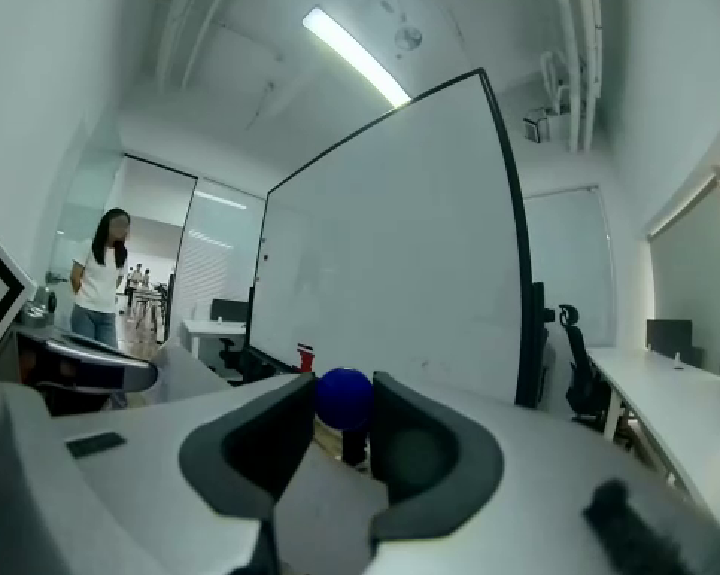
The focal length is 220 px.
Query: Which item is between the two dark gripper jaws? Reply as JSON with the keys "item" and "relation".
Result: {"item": "blue ball", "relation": "between the gripper jaws"}
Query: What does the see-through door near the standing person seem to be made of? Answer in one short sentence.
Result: It seems to be made of glass.
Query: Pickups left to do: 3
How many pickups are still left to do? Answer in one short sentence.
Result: There are 3 pickups left to do.
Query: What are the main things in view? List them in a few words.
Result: Blue ball, gripper jaws, whiteboard, desks, office chairs, person, ceiling light
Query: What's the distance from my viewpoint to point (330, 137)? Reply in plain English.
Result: Its depth is about 2.91 m.
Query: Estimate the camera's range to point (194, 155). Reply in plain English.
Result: Somewhere near 1.89 m.
